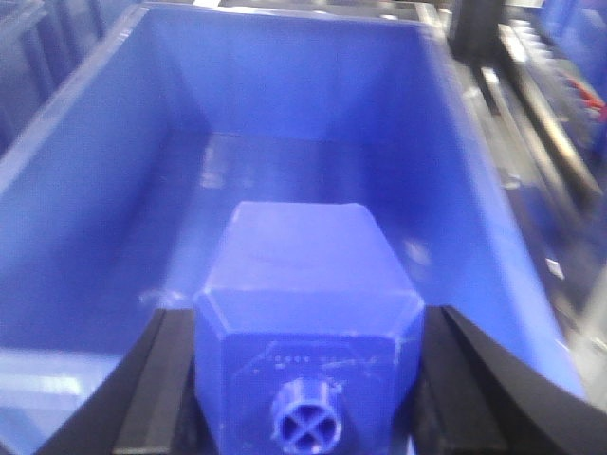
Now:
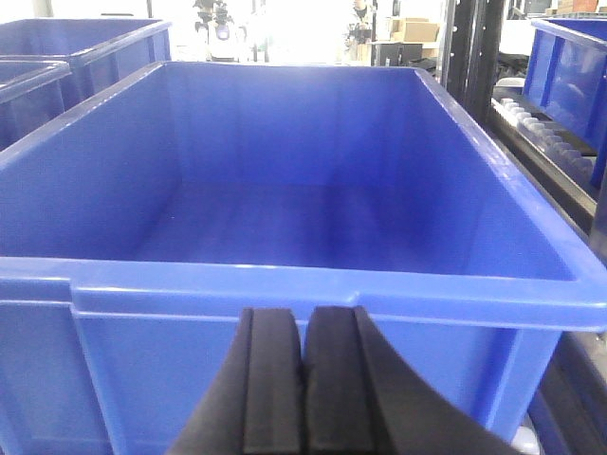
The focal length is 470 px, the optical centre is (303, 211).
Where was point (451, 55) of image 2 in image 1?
out of view
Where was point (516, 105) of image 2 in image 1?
[530, 31]
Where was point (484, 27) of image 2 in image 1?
out of view
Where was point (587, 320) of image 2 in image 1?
out of view
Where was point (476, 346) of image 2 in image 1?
out of view
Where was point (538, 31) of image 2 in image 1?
out of view
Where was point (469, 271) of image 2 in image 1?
hidden
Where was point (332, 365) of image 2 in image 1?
on the gripper
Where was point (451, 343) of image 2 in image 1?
out of view
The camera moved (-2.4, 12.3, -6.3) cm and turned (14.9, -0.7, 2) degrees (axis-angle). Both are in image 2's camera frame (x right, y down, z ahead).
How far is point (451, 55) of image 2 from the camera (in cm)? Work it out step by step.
Same point in image 1: out of view, so can't triangulate
Estimated depth: about 93.9 cm
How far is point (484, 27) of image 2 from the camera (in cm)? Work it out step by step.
Same point in image 1: out of view, so can't triangulate
Estimated depth: about 92.3 cm
